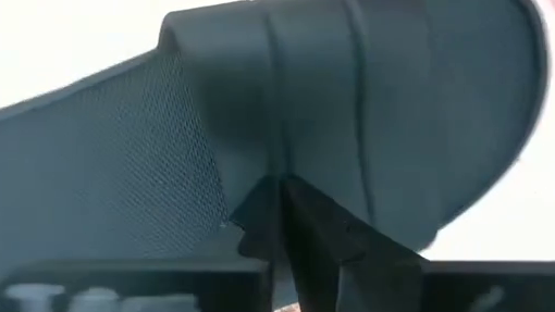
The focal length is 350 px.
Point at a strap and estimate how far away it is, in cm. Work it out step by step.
Location: (307, 60)
Edges: (212, 144), (439, 105)
Size in pixels = √((439 − 212)² + (144 − 105)²) = 230 px
Actual size ≈ 8.8 cm
Depth = focal length × actual size / size in pixels = 350 × 8.8 / 230 = 13.4 cm
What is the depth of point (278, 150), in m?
0.125
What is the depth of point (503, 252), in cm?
15.5
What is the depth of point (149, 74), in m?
0.121
